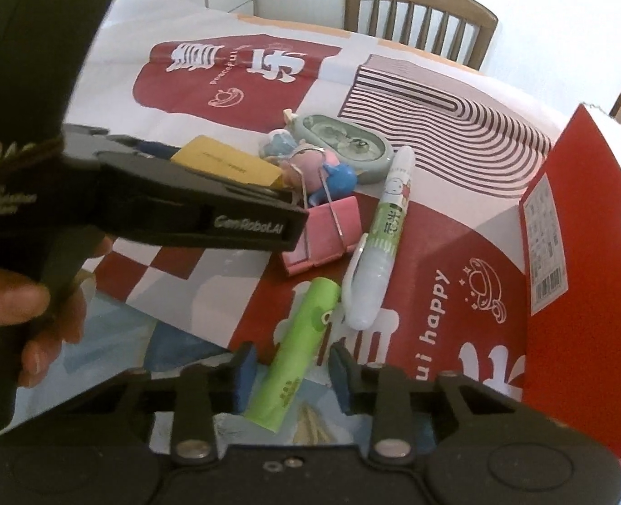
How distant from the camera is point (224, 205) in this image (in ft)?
0.35

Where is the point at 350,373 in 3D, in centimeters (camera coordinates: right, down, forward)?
(1.2, 3.7, 9.8)

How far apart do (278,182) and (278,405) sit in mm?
121

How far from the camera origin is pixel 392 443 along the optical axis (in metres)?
0.06

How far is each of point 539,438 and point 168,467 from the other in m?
0.07

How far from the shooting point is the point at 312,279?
7.45 inches

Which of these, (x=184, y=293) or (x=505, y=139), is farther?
(x=505, y=139)

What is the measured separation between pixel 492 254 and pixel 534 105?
30.8cm

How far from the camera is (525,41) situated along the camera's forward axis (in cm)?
73.1

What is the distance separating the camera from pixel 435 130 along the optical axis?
272mm

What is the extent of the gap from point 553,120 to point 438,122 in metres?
0.22

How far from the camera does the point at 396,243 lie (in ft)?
0.61

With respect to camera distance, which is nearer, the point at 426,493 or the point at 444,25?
the point at 426,493

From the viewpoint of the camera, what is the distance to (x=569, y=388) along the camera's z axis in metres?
0.12

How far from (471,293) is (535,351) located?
55 millimetres

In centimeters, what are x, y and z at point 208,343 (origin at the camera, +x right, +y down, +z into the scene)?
(-5.3, 4.7, 16.6)

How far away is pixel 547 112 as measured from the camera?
34.9 cm

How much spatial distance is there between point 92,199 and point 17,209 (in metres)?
0.03

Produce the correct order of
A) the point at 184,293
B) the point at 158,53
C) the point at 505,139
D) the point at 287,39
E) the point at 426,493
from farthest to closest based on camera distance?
the point at 287,39
the point at 158,53
the point at 505,139
the point at 184,293
the point at 426,493

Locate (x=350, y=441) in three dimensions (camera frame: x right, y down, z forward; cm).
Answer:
(2.0, 9.0, 14.4)

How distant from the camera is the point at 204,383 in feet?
0.26

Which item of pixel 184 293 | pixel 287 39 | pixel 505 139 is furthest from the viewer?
pixel 287 39

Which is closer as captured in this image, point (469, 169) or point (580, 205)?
point (580, 205)
